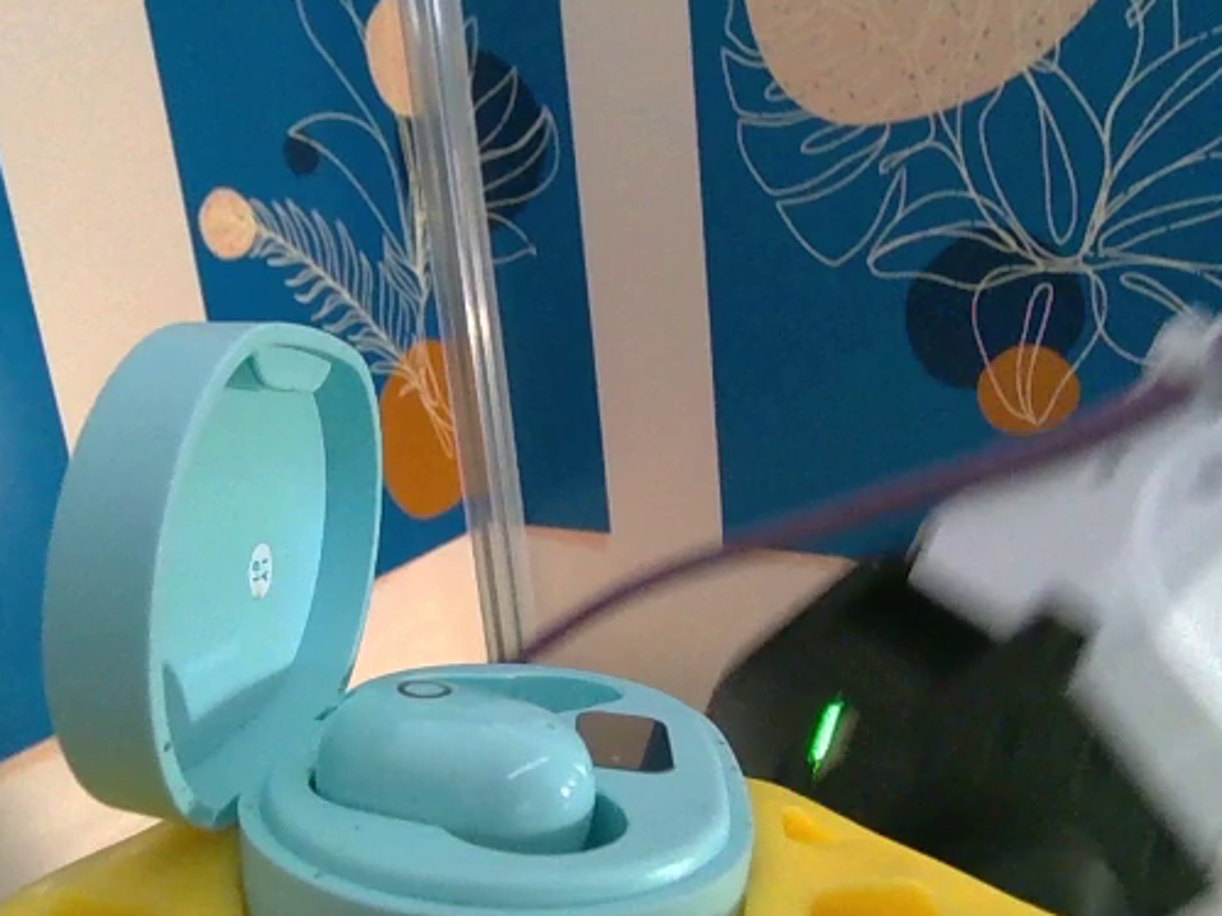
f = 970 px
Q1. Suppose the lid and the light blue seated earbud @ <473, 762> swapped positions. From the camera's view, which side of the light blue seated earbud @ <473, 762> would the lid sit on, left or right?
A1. right

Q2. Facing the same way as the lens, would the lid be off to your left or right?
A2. left

